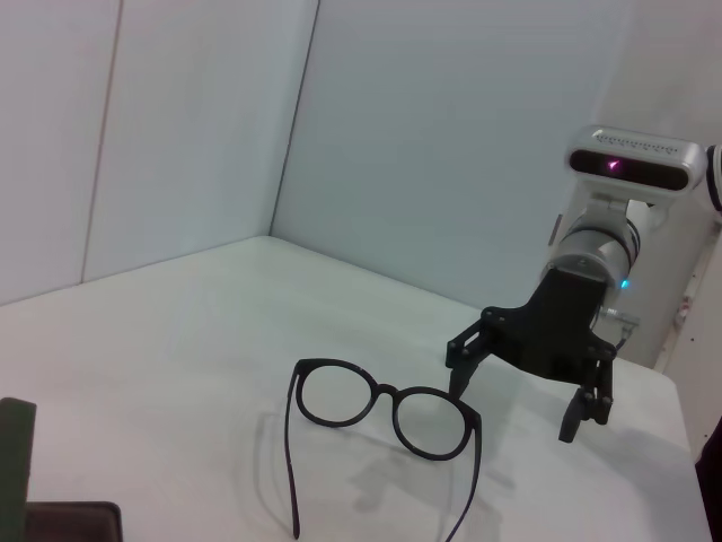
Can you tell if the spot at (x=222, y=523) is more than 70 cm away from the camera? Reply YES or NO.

NO

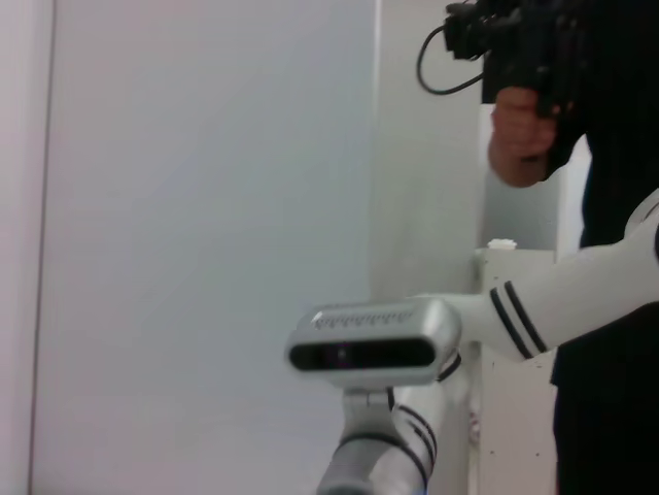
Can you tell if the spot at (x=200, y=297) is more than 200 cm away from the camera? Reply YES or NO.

NO

